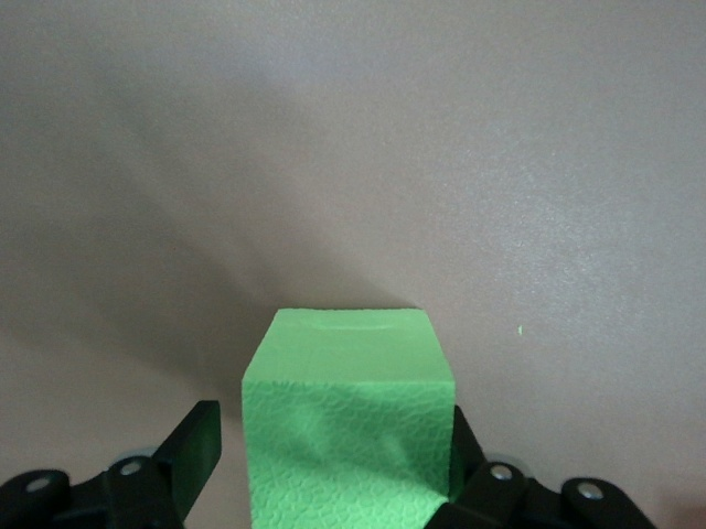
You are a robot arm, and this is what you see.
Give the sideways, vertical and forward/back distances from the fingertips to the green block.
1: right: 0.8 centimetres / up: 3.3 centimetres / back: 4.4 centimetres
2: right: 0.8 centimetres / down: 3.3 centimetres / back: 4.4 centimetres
1: right: 0.8 centimetres / up: 3.3 centimetres / back: 4.4 centimetres
